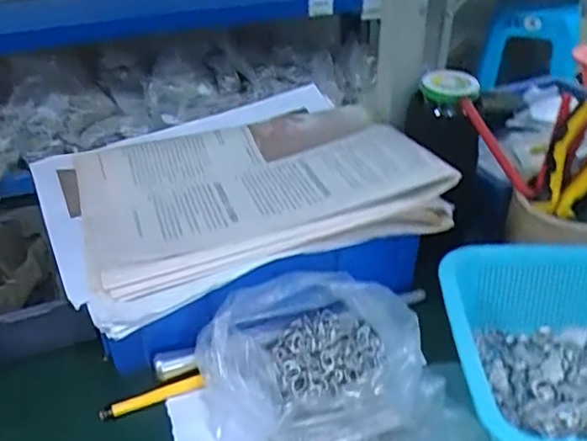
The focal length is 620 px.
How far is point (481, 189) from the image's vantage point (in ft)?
1.871

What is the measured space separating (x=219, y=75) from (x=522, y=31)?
1.206 m

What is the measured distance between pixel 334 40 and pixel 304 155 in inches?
66.68

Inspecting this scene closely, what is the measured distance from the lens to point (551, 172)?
48.8 cm

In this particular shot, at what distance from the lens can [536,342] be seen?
0.503 metres

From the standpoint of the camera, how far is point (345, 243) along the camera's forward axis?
478 mm

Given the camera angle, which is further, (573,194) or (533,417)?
(573,194)

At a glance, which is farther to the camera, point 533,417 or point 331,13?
point 331,13

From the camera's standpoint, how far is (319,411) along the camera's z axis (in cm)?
42.9

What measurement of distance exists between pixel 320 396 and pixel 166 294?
5.14 inches

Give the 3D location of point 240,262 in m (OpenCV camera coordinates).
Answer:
(-0.038, 0.030, 0.443)

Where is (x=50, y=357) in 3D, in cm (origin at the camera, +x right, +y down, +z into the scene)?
(-20.2, 11.4, 51.5)

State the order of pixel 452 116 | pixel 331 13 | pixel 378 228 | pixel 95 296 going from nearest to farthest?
pixel 95 296, pixel 378 228, pixel 452 116, pixel 331 13

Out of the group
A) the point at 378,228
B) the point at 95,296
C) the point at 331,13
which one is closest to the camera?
the point at 95,296

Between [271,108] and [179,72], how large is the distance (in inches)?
89.55

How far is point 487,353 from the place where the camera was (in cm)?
49.8

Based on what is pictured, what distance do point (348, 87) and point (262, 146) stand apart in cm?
157.8

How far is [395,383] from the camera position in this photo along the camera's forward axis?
418 mm

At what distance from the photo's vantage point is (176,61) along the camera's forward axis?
270.4cm

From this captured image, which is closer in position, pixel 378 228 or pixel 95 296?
pixel 95 296

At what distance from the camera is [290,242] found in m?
0.455

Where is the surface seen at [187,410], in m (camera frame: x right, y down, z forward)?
(-0.080, 0.143, 0.465)

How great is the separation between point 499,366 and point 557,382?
4.3cm
